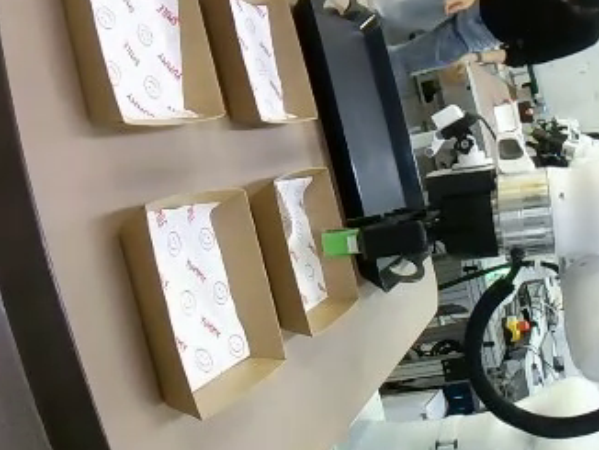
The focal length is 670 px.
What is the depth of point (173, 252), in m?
0.463
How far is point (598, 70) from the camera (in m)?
4.295
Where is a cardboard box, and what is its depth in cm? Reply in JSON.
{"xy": [206, 401], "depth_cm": 46.3}
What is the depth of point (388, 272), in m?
0.792
